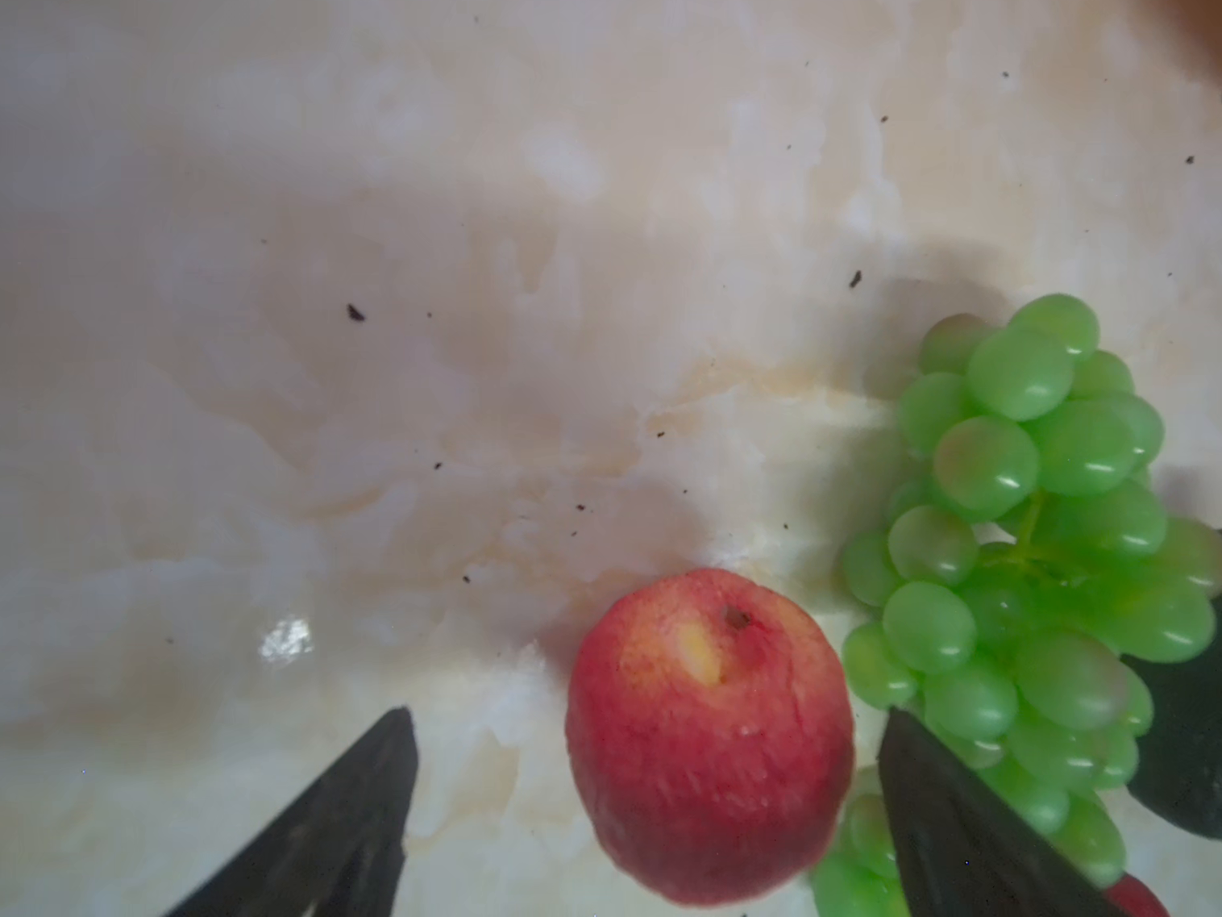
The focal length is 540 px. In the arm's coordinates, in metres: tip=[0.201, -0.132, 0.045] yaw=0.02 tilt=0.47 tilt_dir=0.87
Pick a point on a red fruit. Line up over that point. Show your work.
Red fruit: at (708, 717)
Where the gripper would land: (640, 745)
Gap right in the picture ≈ 0.011 m
Gap up in the picture ≈ 0.004 m
Picture right, in the arm's axes = (cos(yaw), sin(yaw)) = (cos(0.02), sin(0.02)) = (1.000, 0.020)
Picture up, in the arm's axes = (-sin(yaw), cos(yaw)) = (-0.020, 1.000)
Move = gap right × picture right + gap up × picture up = 0.011 × (1.000, 0.020) + 0.004 × (-0.020, 1.000) = (0.011, 0.004) m
Goal = tip + move = (0.201, -0.132) + (0.011, 0.004) = (0.212, -0.128) m
Length of the move = √(0.011² + 0.004²) = 0.012 m
Lined up before the move (within 0.02 m)? 0.012 < 0.02, so yes
